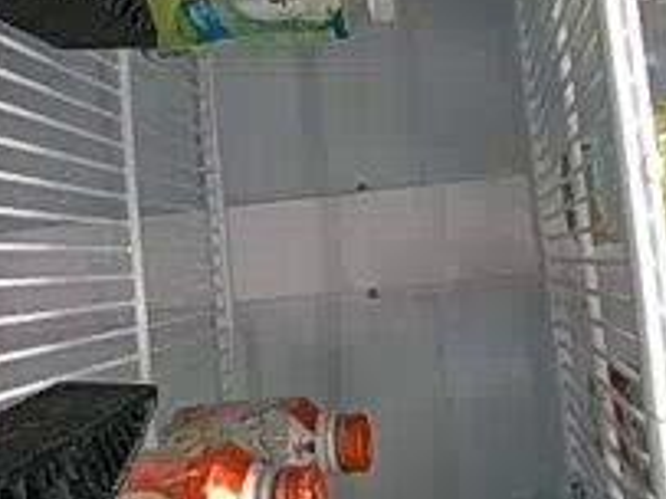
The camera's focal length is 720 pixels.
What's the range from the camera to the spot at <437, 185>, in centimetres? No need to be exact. 60
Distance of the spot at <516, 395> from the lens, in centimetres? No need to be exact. 59
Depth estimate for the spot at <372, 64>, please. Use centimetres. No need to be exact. 62
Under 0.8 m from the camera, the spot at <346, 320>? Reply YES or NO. YES
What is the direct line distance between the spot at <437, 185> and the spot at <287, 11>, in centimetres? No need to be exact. 21
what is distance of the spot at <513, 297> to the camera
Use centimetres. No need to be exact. 59
